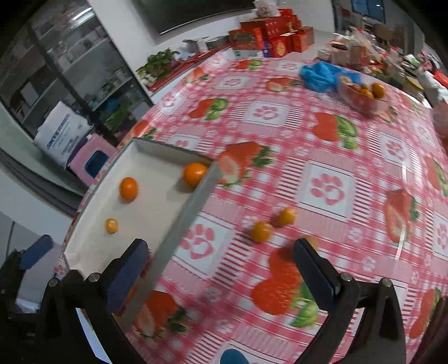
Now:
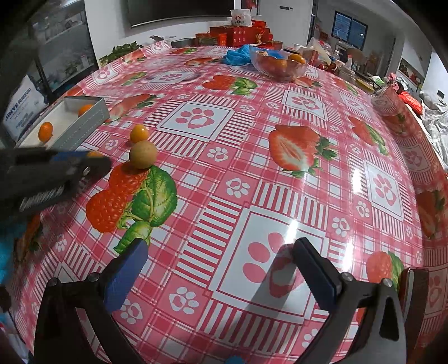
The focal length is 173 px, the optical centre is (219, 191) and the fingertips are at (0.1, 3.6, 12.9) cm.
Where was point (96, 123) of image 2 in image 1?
[212, 187]
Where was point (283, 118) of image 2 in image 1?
[388, 181]
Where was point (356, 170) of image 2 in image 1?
[428, 226]
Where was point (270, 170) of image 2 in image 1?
[385, 245]
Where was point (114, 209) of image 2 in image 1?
[284, 295]
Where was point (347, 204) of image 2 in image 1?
[420, 259]
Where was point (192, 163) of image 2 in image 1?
[340, 247]
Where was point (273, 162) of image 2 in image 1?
[387, 236]
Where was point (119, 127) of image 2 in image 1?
[248, 197]
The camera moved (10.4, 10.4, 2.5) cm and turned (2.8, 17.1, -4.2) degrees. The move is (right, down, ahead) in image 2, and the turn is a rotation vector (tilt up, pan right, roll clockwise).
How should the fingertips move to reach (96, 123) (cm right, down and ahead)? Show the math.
Same point in image 1: (212, 187)
Lens distortion: too large to triangulate
Depth ≈ 19.2 cm
Right of the camera ≈ -18.1 cm
Down from the camera ≈ -10.1 cm
From the fingertips = (right, down, depth) - fingertips = (-18.1, -10.1, 19.2) - (0.1, 3.6, 12.9) = (-18.2, -13.7, 6.3) cm
Between the fingers? no
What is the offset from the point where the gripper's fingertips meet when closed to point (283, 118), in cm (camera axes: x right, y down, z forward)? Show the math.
Same point in image 1: (388, 181)
Lens distortion: too large to triangulate
Depth ≈ 19.6 cm
Right of the camera ≈ 8.1 cm
Down from the camera ≈ -9.3 cm
From the fingertips = (right, down, depth) - fingertips = (8.1, -9.3, 19.6) - (0.1, 3.6, 12.9) = (8.0, -12.9, 6.7) cm
Between the fingers? no
